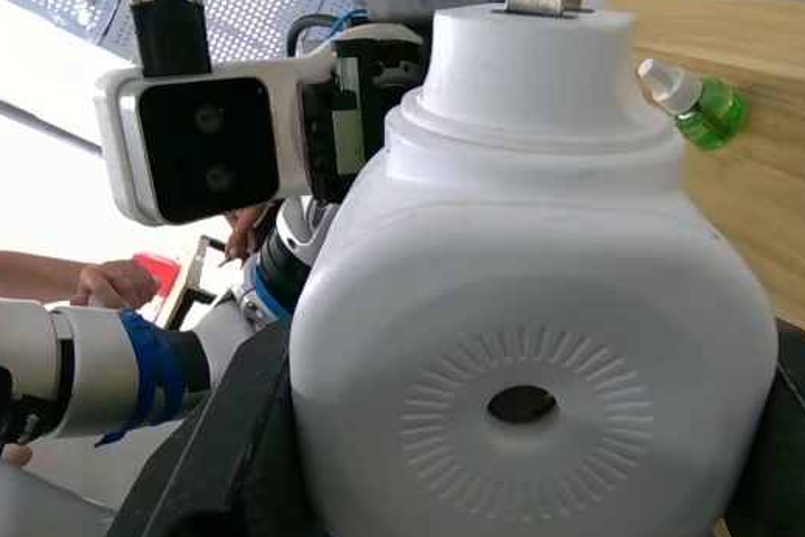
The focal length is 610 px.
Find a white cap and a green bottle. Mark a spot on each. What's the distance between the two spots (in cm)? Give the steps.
White cap: pixel (677, 90), depth ≈ 41.1 cm
Green bottle: pixel (708, 109), depth ≈ 41.9 cm
Offset across the image ≈ 2.7 cm
Depth offset = 41.9 - 41.1 = 0.8 cm
Distance = sqrt(offset across the image^2 + depth offset^2) = sqrt(2.7^2 + 0.8^2) = 2.8 cm
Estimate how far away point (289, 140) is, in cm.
19.5
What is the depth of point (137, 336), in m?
0.317
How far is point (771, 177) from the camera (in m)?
0.377
